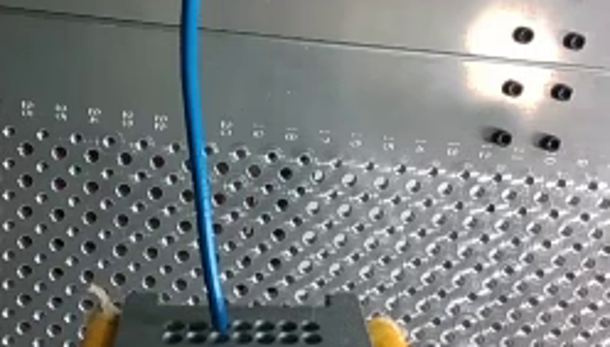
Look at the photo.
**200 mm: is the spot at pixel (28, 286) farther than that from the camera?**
yes

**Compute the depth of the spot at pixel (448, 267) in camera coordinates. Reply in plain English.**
The depth of the spot at pixel (448, 267) is 491 mm.

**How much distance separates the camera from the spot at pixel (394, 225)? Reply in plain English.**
Seen from the camera, the spot at pixel (394, 225) lies at a depth of 478 mm.

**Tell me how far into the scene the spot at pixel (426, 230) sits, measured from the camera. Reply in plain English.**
The picture puts the spot at pixel (426, 230) at a depth of 481 mm.

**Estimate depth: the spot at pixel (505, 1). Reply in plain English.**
The spot at pixel (505, 1) appears at a camera distance of 451 mm.

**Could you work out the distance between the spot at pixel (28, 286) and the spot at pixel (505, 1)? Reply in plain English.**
The vector from the spot at pixel (28, 286) to the spot at pixel (505, 1) has a length of 339 mm.

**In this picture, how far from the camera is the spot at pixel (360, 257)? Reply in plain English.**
The spot at pixel (360, 257) has a depth from the camera of 481 mm.

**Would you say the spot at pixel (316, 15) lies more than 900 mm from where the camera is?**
no

